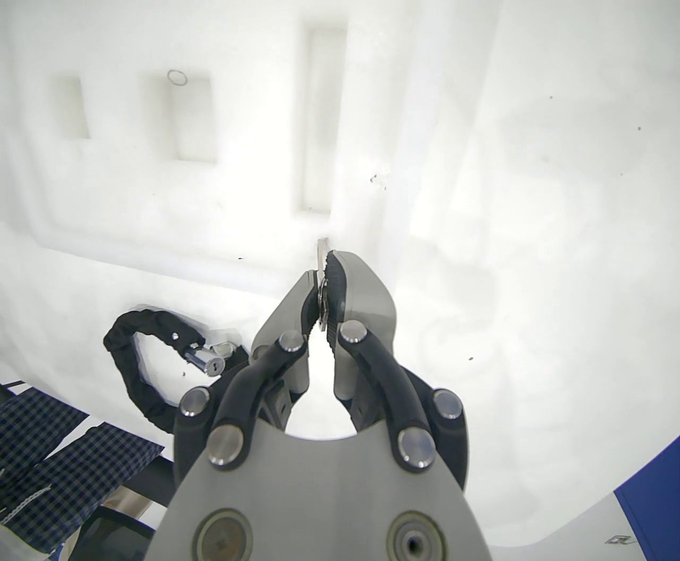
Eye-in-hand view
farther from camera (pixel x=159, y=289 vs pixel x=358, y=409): Pixel x=159, y=289.
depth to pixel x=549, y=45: 0.122 meters.
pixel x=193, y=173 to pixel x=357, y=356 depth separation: 0.086 meters.
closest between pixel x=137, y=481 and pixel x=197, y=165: Pixel x=197, y=165.
